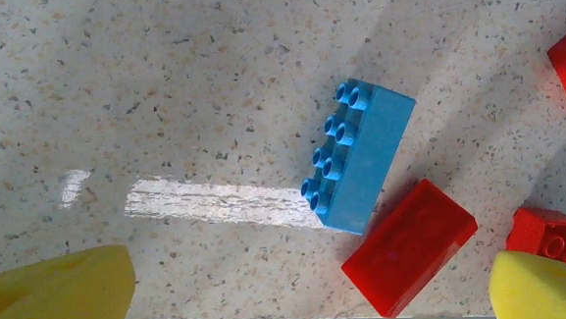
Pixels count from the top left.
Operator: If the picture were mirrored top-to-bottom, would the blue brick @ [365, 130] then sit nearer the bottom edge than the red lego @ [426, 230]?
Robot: Yes
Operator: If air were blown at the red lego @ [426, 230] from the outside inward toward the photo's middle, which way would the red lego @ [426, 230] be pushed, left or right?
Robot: Left
